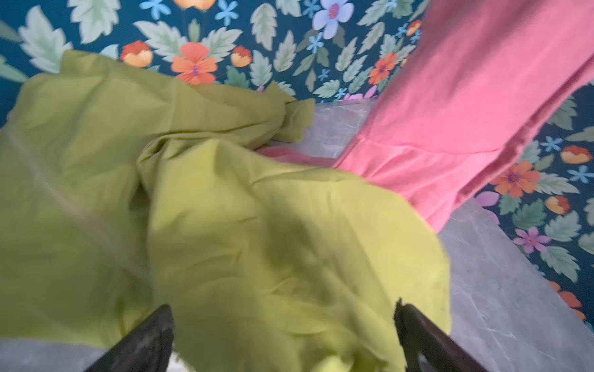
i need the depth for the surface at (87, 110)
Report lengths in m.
~0.236m.

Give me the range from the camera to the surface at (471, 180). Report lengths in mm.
~179mm.

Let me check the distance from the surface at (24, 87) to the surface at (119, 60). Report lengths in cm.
~10.4cm.

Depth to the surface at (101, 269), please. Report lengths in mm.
~198mm.

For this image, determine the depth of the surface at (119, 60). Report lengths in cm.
~30.7cm.

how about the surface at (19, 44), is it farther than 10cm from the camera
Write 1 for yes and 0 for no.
1

